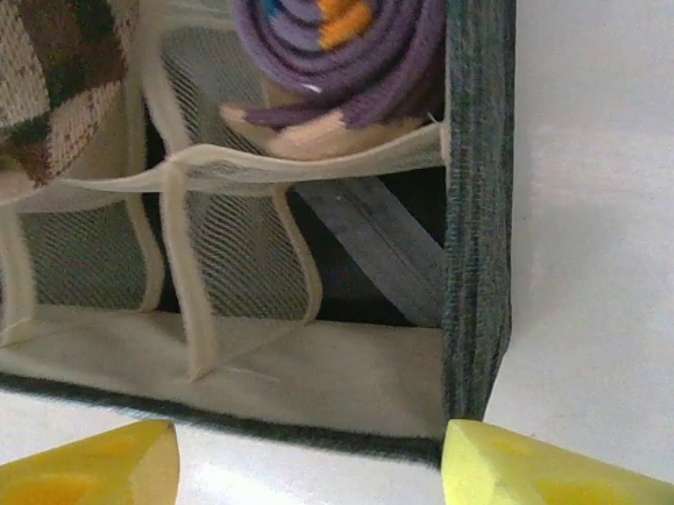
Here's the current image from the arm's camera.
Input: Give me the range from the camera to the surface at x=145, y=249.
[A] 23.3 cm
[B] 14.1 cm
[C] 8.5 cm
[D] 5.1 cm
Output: A
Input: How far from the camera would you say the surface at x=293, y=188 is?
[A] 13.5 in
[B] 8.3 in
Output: B
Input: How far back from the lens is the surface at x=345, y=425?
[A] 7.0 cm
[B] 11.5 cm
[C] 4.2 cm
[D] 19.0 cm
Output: B
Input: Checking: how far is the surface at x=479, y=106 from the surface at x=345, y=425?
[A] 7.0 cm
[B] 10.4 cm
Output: A
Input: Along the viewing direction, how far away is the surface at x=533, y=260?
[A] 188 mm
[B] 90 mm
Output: A
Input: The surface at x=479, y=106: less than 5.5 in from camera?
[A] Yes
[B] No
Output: A
